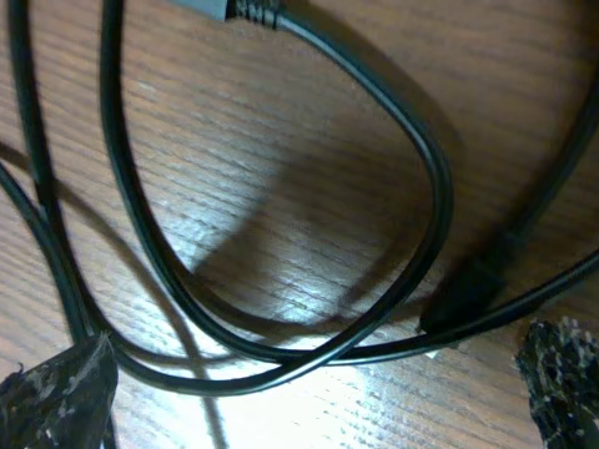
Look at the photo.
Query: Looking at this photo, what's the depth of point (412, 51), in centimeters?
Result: 9.4 cm
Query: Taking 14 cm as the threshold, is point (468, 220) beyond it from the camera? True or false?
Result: False
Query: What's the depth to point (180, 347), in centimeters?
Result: 12.2 cm
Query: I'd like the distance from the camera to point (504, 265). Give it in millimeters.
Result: 97 mm
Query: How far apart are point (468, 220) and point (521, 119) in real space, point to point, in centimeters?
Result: 2.6 cm
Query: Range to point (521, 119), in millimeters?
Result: 91 mm
